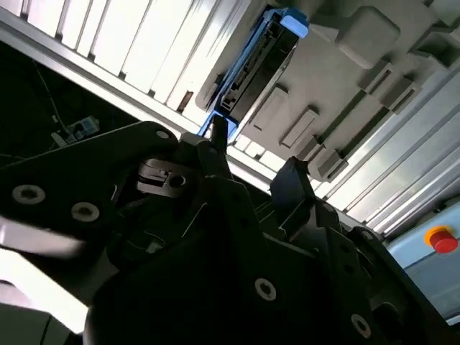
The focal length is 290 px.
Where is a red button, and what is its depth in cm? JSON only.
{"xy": [444, 244], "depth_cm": 37.0}
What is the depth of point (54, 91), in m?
1.196
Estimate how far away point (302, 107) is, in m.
0.338
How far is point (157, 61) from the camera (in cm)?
33.1
